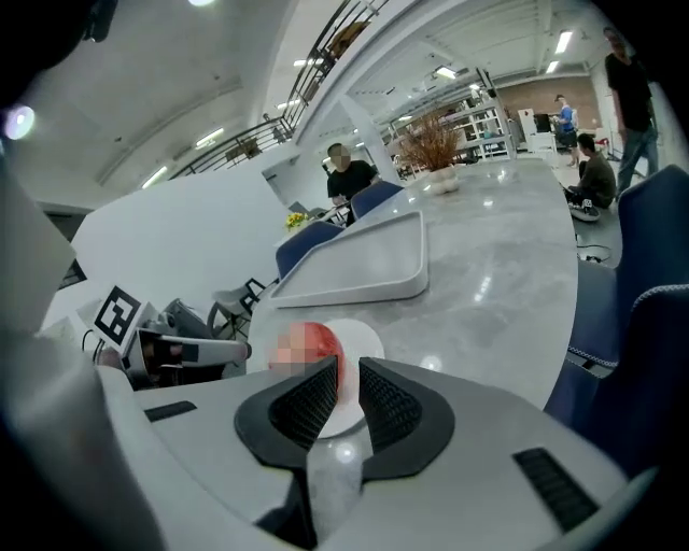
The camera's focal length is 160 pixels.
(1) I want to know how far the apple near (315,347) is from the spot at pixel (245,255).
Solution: 3.00 metres
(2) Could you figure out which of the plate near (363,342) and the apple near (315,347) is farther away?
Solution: the plate
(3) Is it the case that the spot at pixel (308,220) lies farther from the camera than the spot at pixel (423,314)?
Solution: yes
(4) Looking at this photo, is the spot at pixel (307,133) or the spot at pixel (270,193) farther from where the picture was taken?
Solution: the spot at pixel (307,133)
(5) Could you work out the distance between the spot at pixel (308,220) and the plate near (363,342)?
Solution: 1.38 metres
